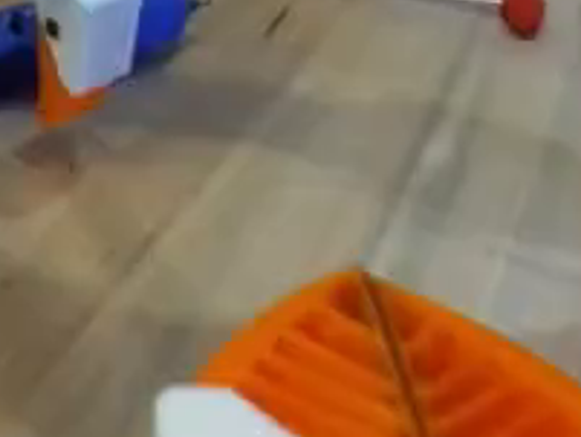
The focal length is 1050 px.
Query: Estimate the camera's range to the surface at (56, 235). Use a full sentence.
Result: Seen from the camera, the surface at (56, 235) lies at a depth of 46.7 cm.
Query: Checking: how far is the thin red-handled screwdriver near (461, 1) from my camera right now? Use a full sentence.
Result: In camera coordinates, the thin red-handled screwdriver near (461, 1) has a depth of 78.1 cm.
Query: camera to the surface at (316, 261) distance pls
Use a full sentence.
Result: The range from the camera to the surface at (316, 261) is 49.0 cm.
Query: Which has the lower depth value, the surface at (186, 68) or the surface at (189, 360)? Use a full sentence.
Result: The nearer to the camera, of the surface at (186, 68) and the surface at (189, 360), is the surface at (189, 360).
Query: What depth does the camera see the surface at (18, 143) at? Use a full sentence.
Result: The camera depth at the surface at (18, 143) is 52.5 cm.
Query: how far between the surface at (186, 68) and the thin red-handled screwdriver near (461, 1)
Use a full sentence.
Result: A string stretched from the surface at (186, 68) to the thin red-handled screwdriver near (461, 1) would measure 24.5 cm.
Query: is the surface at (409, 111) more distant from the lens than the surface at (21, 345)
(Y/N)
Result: Y
